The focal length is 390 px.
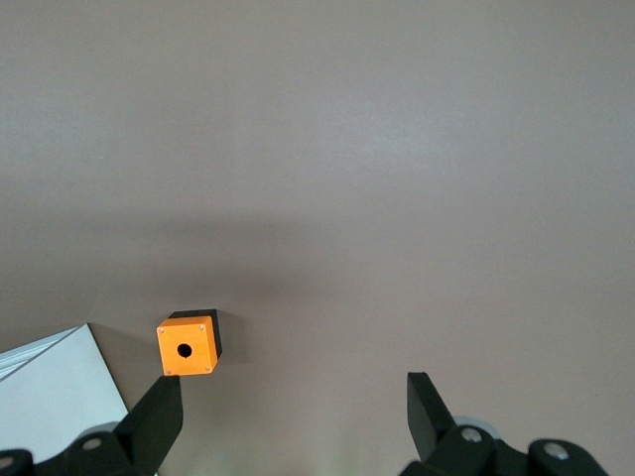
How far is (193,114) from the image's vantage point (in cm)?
55.8

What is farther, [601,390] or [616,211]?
[601,390]

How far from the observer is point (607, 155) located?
0.564 meters

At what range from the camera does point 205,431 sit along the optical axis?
2.146 ft

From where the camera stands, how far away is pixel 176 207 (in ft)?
1.912

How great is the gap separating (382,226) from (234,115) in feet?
0.897

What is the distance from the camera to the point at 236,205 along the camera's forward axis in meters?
0.582

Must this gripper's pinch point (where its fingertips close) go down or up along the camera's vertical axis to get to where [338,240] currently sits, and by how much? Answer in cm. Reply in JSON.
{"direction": "up", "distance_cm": 5.8}

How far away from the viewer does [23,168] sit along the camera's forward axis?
0.573m

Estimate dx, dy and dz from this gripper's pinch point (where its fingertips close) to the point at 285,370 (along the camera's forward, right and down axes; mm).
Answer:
(467, -46, 156)

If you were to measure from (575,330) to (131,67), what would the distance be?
0.792 meters

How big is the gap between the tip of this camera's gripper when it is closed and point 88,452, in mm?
81

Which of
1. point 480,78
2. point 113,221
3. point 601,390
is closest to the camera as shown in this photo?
point 480,78

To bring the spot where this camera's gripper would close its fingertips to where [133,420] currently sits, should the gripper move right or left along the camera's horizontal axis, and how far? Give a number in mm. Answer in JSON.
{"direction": "left", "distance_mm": 46}

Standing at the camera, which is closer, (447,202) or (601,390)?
(447,202)

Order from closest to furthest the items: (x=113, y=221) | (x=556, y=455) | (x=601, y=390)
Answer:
(x=556, y=455), (x=113, y=221), (x=601, y=390)

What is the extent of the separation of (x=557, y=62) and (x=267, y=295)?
1.786 ft

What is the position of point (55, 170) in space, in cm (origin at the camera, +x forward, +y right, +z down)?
(57.3, -39.9, -10.5)

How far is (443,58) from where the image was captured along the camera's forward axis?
54.1 cm

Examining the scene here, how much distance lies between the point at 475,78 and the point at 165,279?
554 mm

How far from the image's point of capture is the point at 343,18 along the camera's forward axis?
20.97 inches

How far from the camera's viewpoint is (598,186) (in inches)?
22.53

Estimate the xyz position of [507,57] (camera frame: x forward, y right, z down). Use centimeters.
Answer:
(54.0, 26.6, -25.9)

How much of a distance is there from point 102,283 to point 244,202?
264 millimetres

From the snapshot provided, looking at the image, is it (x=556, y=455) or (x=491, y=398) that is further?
(x=491, y=398)

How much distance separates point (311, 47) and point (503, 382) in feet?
1.991

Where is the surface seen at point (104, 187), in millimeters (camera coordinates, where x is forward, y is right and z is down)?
(578, -326, -78)
